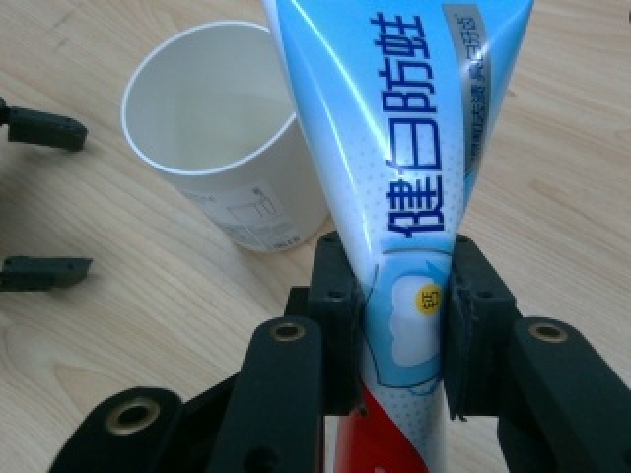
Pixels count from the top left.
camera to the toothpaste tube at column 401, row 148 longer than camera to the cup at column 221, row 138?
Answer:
no
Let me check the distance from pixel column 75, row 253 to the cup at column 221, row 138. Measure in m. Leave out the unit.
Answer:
0.118
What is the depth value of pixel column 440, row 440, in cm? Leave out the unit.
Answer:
9.1
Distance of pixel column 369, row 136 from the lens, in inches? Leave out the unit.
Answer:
3.0
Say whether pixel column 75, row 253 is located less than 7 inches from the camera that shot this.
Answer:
no
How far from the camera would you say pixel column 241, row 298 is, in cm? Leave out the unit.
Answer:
24.1
